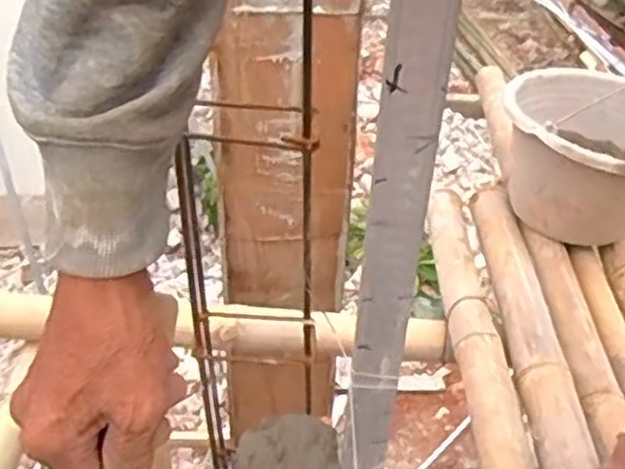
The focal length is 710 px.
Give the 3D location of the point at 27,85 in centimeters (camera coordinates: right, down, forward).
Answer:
(-13.5, -7.1, 34.0)

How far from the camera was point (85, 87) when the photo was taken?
323 mm

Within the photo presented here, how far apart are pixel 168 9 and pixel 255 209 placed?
1656 millimetres

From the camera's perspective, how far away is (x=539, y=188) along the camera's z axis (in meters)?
1.104

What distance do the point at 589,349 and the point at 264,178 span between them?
111.1cm

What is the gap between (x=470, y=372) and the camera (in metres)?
0.914

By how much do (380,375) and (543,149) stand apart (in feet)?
2.168

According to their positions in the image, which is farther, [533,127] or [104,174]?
[533,127]

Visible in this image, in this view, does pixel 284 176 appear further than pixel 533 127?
Yes

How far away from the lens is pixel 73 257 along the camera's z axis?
13.54 inches

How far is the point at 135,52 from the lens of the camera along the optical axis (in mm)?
319

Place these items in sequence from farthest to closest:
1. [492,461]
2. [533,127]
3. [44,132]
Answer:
[533,127]
[492,461]
[44,132]

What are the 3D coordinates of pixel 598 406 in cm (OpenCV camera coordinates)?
(36.8, 22.1, 89.9)

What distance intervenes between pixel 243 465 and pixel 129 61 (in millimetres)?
422

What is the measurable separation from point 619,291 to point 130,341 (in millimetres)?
938

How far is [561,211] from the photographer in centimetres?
109.7

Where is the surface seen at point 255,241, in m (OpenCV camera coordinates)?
(-0.161, 0.019, 2.009)

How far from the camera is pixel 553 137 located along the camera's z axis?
1019 mm

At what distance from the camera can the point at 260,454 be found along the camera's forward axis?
0.638 meters

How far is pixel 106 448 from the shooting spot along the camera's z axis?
0.382 m

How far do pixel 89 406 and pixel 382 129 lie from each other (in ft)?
0.708

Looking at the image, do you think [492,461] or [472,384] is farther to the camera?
[472,384]

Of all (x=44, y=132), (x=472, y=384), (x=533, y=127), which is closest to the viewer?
(x=44, y=132)
